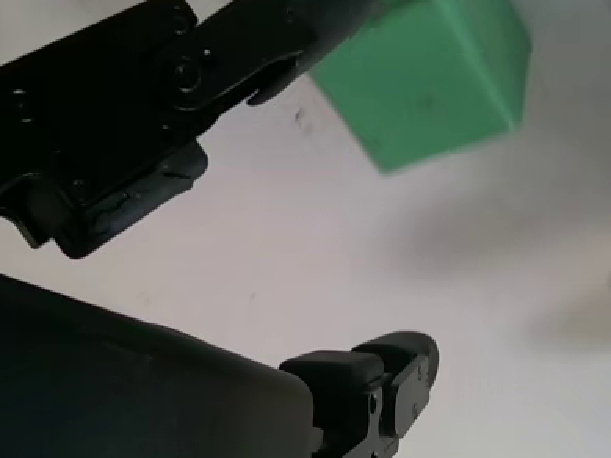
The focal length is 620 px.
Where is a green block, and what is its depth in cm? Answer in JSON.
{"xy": [428, 80], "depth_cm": 17.7}
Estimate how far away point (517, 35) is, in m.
0.194
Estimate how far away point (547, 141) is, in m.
0.226
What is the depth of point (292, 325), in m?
0.384
